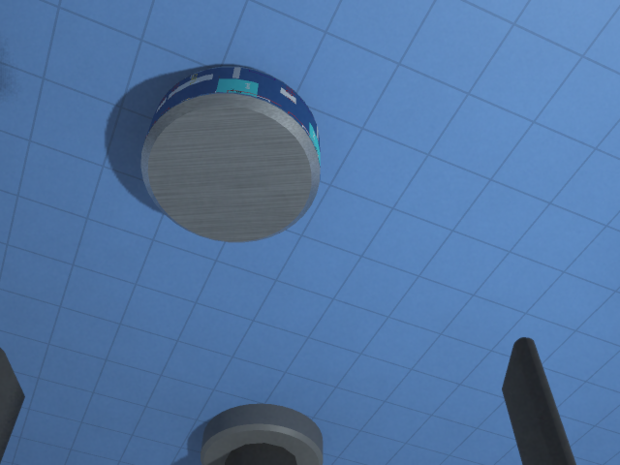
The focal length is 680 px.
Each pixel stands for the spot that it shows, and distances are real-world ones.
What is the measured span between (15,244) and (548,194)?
0.301 m

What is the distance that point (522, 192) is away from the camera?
0.369m

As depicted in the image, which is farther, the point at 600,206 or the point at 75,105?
the point at 600,206

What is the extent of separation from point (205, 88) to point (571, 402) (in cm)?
34.5

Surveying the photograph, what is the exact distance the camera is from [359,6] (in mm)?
305

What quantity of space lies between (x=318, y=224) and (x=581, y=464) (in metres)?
0.313

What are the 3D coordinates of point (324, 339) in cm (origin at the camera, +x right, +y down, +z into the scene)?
(0.9, 6.9, 44.2)

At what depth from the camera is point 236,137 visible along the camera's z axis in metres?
0.307

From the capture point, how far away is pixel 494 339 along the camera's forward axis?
1.449ft

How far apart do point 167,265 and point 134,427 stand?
16.7 centimetres

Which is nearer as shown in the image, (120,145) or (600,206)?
(120,145)

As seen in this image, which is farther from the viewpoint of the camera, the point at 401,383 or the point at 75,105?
the point at 401,383

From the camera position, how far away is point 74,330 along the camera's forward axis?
0.438 m

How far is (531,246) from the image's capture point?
15.45 inches

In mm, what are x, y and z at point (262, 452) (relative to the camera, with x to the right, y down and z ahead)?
(-33, 153, 474)

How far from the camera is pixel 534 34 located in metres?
0.313

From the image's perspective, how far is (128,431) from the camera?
19.94 inches
